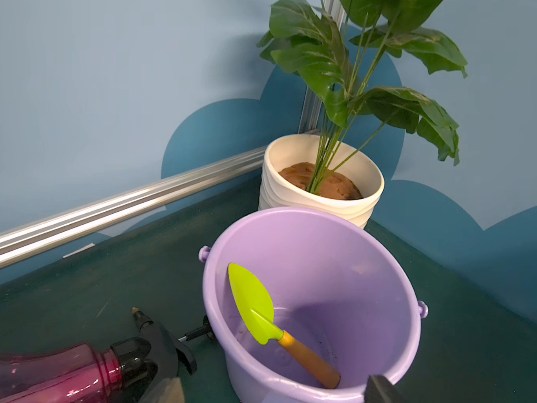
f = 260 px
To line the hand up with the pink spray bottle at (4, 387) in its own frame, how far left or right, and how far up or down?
22.5 cm left / 11.8 cm down

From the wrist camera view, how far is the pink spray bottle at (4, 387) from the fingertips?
26.6 cm

